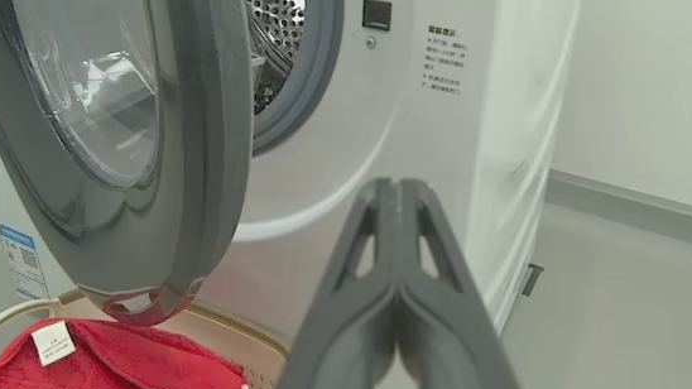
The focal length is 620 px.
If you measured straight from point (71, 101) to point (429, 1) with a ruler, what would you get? Around 15 in.
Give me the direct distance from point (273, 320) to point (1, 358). Roughly 9 in.
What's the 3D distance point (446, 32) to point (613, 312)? They're about 25 in apart.
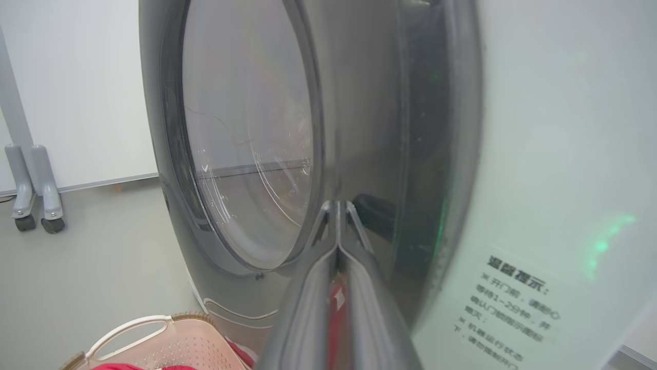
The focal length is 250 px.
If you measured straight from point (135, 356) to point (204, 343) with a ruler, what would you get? Around 4 in.
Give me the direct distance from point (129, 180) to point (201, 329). Roughly 33 in.
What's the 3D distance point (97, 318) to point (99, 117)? They're about 28 in apart.
